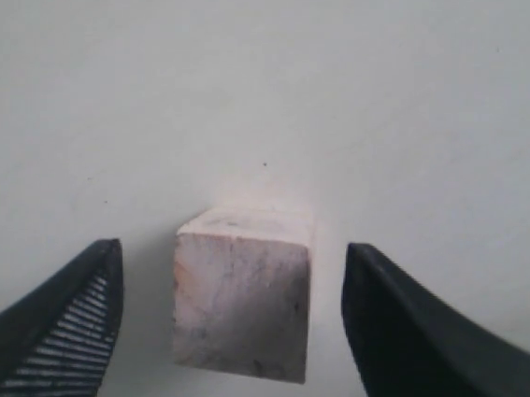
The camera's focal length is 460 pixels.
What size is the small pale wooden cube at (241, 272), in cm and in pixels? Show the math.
Real size ≈ 5.1 cm
Edge pixels: (237, 373), (245, 210)
Apparent size = √((245 - 237)² + (373 - 210)²) = 163 px
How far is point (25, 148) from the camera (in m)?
0.18
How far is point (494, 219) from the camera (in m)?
0.15
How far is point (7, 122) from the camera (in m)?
0.19
